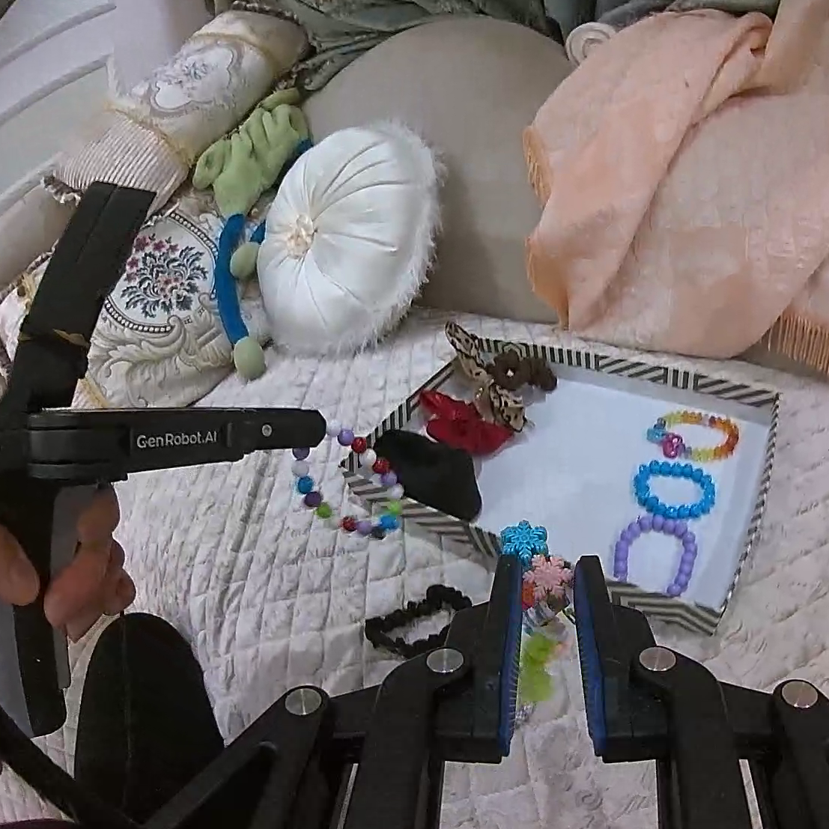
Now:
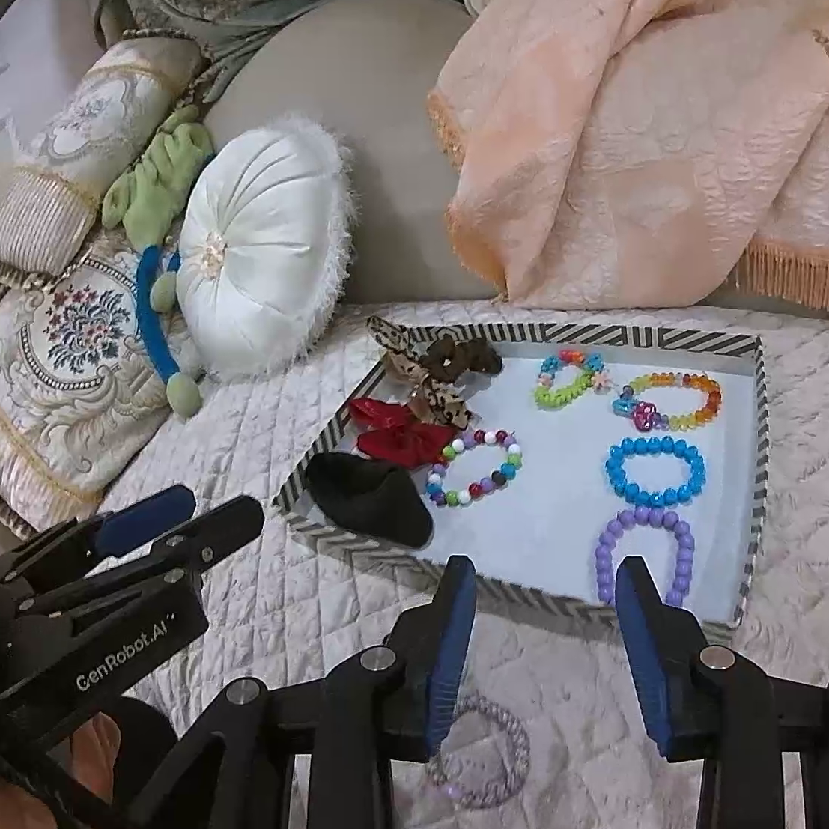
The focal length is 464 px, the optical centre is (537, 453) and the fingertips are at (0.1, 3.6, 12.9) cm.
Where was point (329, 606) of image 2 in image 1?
[377, 560]
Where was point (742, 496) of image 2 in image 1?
[742, 521]
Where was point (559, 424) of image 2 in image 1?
[600, 441]
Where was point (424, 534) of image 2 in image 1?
[474, 510]
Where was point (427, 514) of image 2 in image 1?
[478, 495]
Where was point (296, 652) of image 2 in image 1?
[341, 593]
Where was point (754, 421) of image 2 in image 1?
[762, 462]
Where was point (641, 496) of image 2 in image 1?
[659, 507]
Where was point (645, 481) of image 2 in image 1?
[664, 497]
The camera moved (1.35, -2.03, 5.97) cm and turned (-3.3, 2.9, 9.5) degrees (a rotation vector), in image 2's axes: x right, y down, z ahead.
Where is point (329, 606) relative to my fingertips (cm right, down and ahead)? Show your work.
Same point in image 1: (377, 560)
Lens distortion: too large to triangulate
Depth ≈ 28.3 cm
Right of the camera ≈ -14.3 cm
Down from the camera ≈ 10.6 cm
From the fingertips = (right, down, depth) - fingertips = (-14.3, 10.6, 28.3) - (0.1, 3.6, 12.9) = (-14.4, 7.0, 15.4) cm
If I closed now, would that point be between the fingertips? no
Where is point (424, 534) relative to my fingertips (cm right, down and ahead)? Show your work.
Same point in image 1: (474, 510)
Lens distortion: small
Corrected for the turn = (474, 510) rotated by (3.3, -2.9, -9.5) degrees = (459, 495)
Parallax in y = 495 - 534 = -39 px
Pixels from centre = 495 - 453 = 42 px
Depth = (focal length * move down - pixels from centre * move ahead) / parallax = (464 * (-2.03) - 42 * 5.97) / (-39) = (-941.92 - 250.74) / (-39) = -1192.66 / (-39) = 30.6 cm
Right of the camera ≈ -7.6 cm
Down from the camera ≈ 5.5 cm
From the fingertips = (right, down, depth) - fingertips = (-7.6, 5.5, 30.6) - (0.1, 3.6, 12.9) = (-7.7, 1.9, 17.7) cm
If I closed now, would that point be between the fingertips? no
